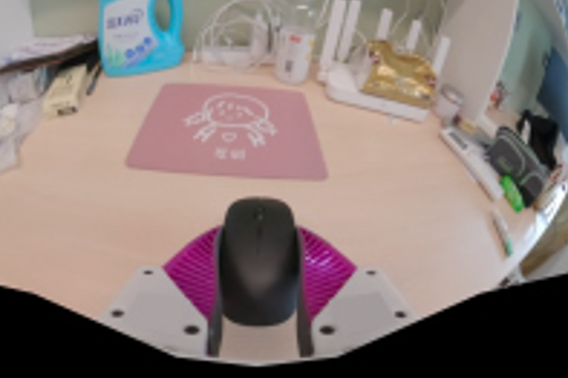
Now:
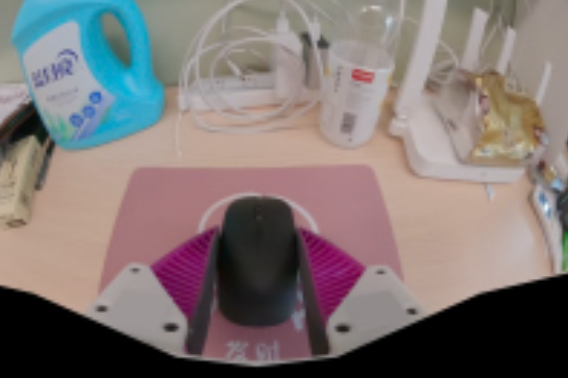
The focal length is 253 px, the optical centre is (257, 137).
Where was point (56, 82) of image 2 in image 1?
[124, 26]
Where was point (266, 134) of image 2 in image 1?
[243, 74]
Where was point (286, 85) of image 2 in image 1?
[257, 47]
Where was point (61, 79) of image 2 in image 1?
[129, 25]
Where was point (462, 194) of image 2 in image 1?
[366, 115]
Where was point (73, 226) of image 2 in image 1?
[121, 108]
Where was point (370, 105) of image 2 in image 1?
[300, 55]
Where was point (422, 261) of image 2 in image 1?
[331, 134]
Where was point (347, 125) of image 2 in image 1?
[288, 67]
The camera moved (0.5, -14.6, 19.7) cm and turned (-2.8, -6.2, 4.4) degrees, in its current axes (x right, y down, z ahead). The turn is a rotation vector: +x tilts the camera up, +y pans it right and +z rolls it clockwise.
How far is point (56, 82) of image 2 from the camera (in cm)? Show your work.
Match in image 1: (124, 26)
Lens distortion: too large to triangulate
Depth ≈ 20.8 cm
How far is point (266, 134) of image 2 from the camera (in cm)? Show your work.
Match in image 1: (243, 74)
Lens distortion: small
With the camera's turn undone = (243, 74) rotated by (2.8, 6.2, -4.4) degrees = (265, 61)
Parallax in y = 61 - 134 = -73 px
Pixels from centre = 61 - 137 = -76 px
Depth = (focal length × move down - pixels from centre × move ahead) / parallax = (253 × (-14.6) - (-76) × 19.7) / (-73) = (-3693.8 - (-1497.2)) / (-73) = -2196.6 / (-73) = 30.1 cm
